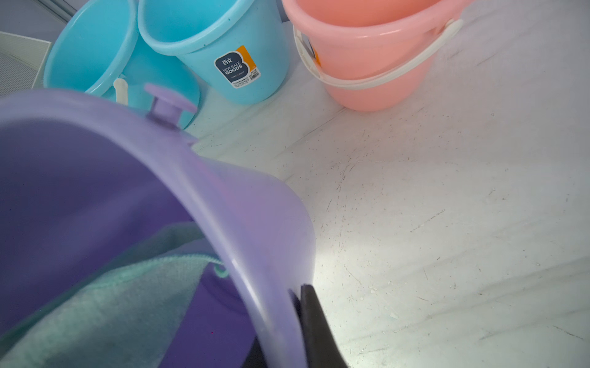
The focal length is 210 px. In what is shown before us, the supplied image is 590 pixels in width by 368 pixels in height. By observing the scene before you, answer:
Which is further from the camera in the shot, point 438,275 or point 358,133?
point 358,133

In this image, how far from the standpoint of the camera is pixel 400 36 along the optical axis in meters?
0.193

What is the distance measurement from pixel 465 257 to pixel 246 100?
0.432 meters

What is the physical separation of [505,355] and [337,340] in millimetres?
193

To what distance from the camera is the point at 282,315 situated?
0.063m

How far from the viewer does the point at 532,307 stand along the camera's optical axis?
24.2 centimetres

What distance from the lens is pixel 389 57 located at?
8.96 inches

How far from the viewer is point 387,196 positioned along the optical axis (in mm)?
317

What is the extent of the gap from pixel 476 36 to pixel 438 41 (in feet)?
0.692

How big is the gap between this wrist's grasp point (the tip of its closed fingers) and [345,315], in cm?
25.5

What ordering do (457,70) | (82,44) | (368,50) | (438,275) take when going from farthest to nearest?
(82,44) → (457,70) → (438,275) → (368,50)

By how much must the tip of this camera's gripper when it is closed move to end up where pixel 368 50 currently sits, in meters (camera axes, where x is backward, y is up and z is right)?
(-0.123, 0.178, 0.080)

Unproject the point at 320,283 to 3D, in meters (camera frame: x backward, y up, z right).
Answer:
(-0.319, -0.149, 0.045)

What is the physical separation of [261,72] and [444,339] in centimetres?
45.4

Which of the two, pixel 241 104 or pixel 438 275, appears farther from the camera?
pixel 241 104

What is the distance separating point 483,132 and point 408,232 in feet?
0.564

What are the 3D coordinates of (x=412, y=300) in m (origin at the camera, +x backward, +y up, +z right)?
(-0.279, -0.152, 0.163)

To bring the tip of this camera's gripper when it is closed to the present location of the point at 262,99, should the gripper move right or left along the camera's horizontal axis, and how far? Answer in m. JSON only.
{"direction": "left", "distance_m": 0.060}

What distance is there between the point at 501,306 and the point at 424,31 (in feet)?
1.011

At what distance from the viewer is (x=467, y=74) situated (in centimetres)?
32.0

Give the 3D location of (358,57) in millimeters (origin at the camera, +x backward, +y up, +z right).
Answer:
(-229, 127, 74)

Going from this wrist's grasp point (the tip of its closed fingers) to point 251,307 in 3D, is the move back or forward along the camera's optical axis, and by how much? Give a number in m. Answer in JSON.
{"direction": "back", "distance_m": 0.035}

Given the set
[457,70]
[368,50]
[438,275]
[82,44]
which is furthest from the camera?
[82,44]

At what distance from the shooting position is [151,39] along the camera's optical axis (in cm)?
29.0

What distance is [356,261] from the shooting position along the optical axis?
31.0cm

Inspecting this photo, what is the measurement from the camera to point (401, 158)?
32.3 centimetres

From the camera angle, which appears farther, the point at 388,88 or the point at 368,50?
the point at 388,88
